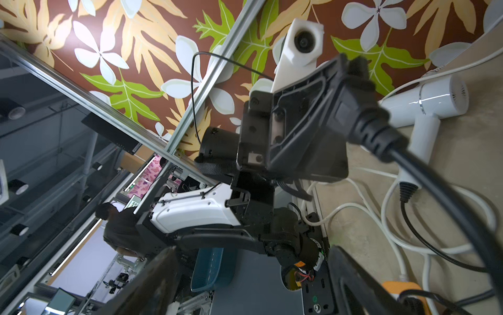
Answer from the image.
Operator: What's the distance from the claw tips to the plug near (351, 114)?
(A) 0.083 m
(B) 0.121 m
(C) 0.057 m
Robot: A
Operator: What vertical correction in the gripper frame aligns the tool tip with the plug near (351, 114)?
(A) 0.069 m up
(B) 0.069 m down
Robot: A
